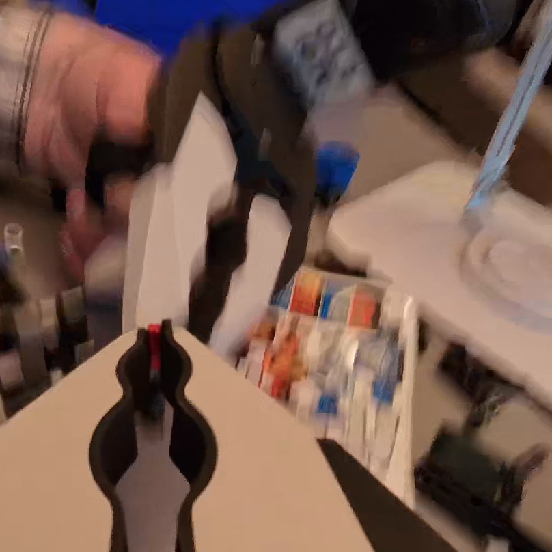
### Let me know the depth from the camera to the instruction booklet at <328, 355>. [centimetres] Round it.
about 30 cm

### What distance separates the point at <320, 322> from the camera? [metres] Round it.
about 0.32 m

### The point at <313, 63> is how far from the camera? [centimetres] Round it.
about 25 cm

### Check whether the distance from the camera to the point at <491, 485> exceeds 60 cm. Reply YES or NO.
NO

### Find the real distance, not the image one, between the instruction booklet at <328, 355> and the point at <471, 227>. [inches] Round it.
about 7 in

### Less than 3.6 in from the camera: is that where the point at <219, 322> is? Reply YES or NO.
NO

